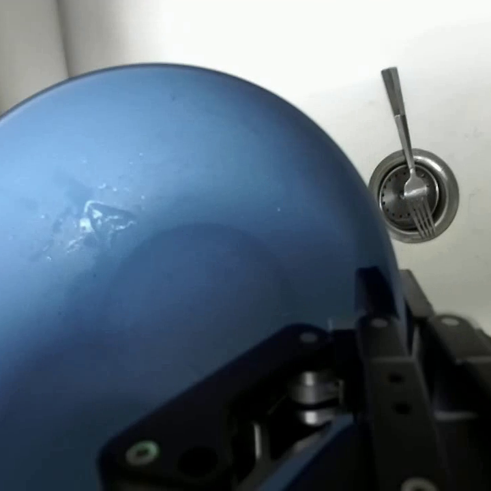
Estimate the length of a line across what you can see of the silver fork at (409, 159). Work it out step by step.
Physical size ≈ 20.6 cm
Opposite edges: (393, 67), (423, 238)
Size in the image = √((423 − 393)² + (238 − 67)²) = 174 px
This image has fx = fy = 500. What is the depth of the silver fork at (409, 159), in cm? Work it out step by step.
Depth = focal length × physical size ÷ size in the image = 500 × 20.6 ÷ 174 = 59.2 cm
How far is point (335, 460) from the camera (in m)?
0.086
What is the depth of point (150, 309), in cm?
22.1
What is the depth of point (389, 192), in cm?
60.2
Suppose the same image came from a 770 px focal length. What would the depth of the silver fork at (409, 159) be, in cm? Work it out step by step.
Depth = focal length × physical size ÷ size in the image = 770 × 20.6 ÷ 174 = 91.2 cm
